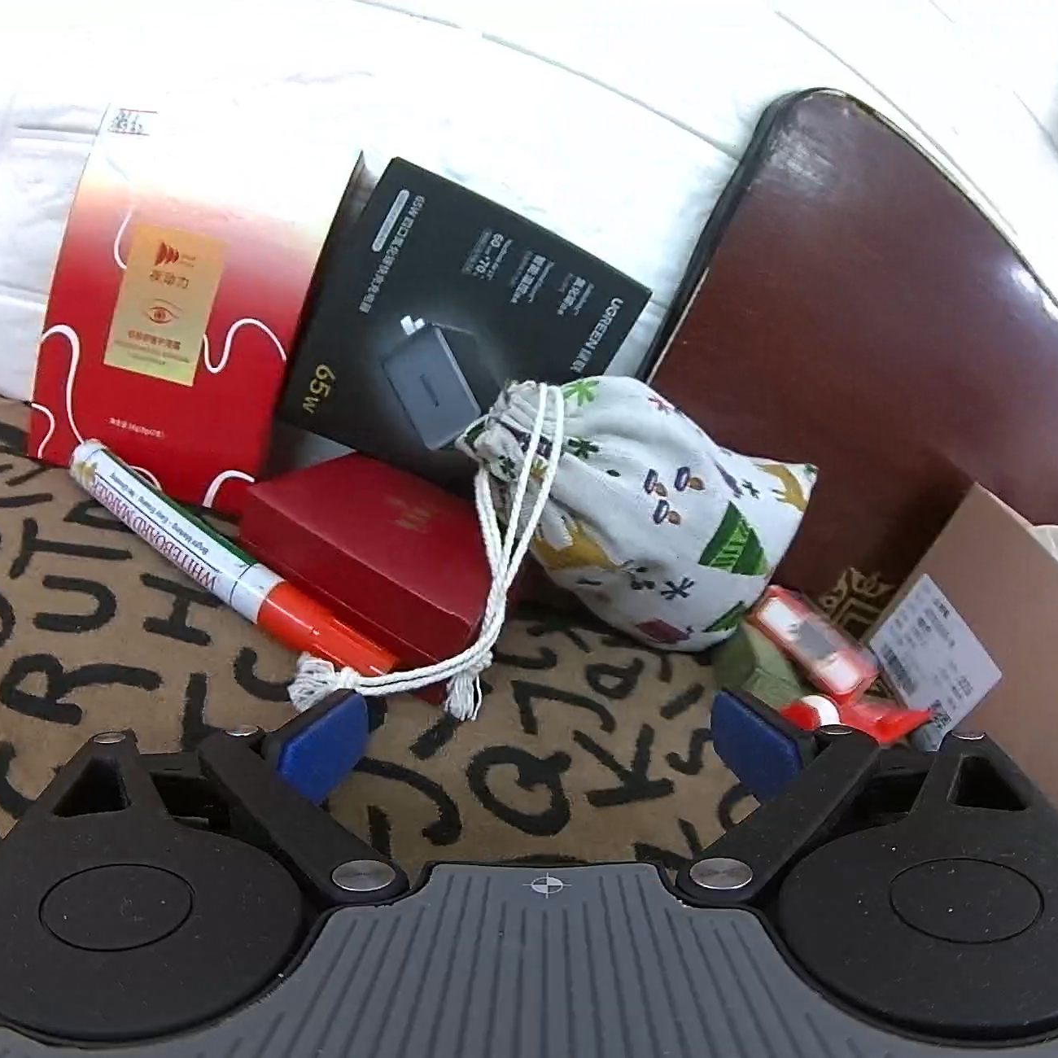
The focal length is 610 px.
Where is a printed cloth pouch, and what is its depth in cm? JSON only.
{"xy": [647, 521], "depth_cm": 18.0}
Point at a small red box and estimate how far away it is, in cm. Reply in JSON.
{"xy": [387, 545], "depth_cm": 17.2}
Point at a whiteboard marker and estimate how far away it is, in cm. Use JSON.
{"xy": [217, 554], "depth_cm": 15.8}
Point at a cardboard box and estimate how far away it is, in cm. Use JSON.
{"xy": [1039, 642], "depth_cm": 20.8}
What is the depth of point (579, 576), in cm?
19.5
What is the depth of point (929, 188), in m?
0.20
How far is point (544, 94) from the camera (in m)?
0.18
